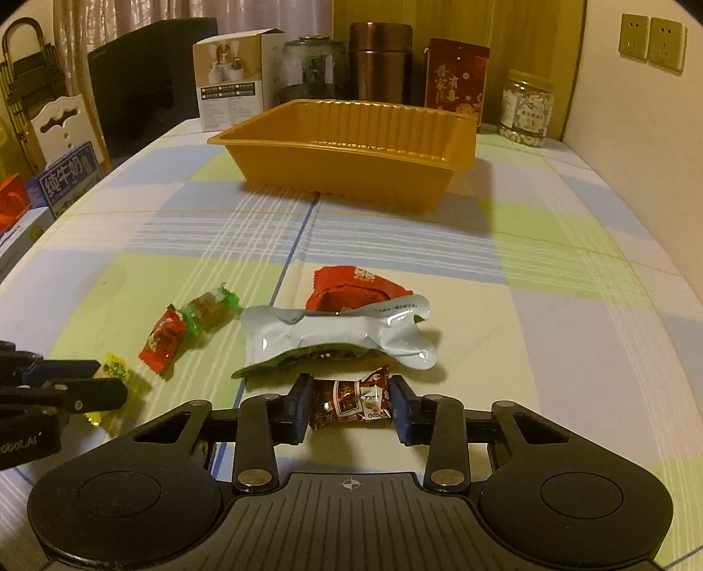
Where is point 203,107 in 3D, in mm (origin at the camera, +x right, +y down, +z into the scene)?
(-275, -362, 487)

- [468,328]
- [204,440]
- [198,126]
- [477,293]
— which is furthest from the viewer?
[198,126]

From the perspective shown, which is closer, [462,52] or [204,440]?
[204,440]

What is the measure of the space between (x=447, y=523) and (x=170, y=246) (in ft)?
1.008

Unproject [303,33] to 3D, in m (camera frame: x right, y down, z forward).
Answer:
(-0.209, -1.158, 1.053)

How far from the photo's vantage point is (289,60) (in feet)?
1.453

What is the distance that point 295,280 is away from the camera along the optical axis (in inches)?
9.55

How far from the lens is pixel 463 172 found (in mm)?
385

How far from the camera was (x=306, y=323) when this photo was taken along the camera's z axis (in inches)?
7.19

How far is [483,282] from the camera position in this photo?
0.785ft

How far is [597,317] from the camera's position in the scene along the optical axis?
0.212 m

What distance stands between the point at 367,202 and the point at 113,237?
0.280 metres

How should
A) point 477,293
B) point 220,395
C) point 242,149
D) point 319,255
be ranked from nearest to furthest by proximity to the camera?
point 220,395 → point 477,293 → point 319,255 → point 242,149

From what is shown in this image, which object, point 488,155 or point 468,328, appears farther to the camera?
point 488,155

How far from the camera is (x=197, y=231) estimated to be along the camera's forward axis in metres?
0.289

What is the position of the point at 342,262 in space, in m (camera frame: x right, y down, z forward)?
(-0.008, -0.031, 0.255)

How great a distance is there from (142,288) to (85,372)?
10.2 centimetres

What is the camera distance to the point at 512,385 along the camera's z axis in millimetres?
176

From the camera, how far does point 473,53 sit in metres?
0.407

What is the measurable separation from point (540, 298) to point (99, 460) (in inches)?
10.74

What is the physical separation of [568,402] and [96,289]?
376 mm

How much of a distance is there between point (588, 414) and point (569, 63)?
27.62 inches

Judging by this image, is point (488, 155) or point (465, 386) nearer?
point (465, 386)
